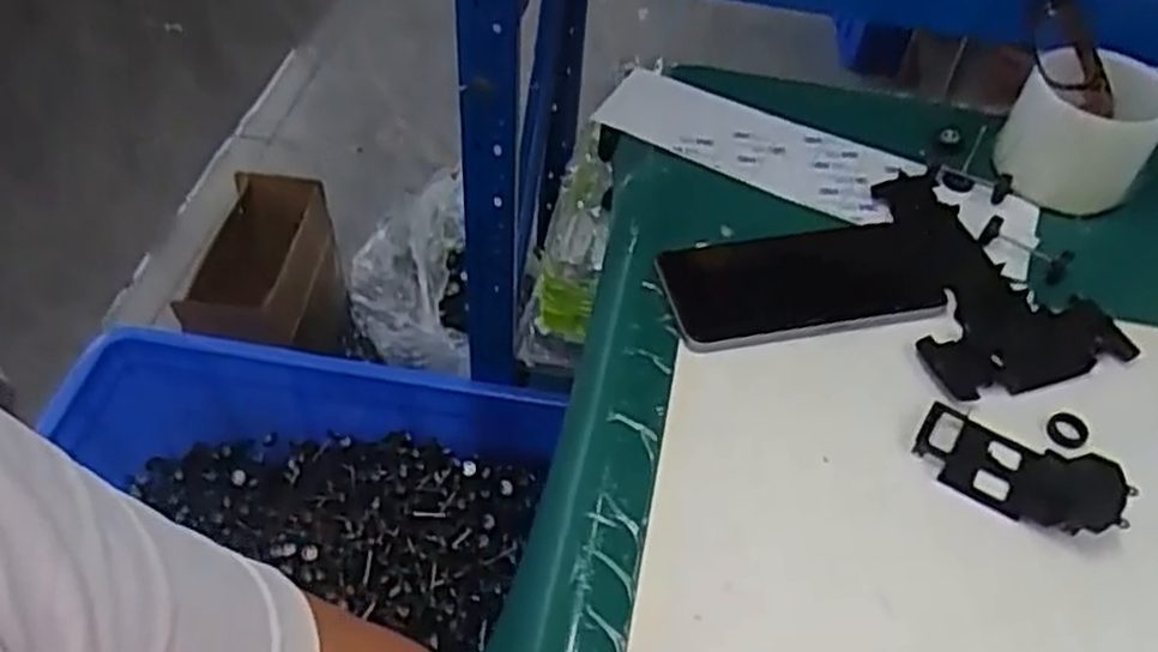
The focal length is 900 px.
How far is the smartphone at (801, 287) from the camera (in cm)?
53.4
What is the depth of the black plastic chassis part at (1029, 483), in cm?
45.4
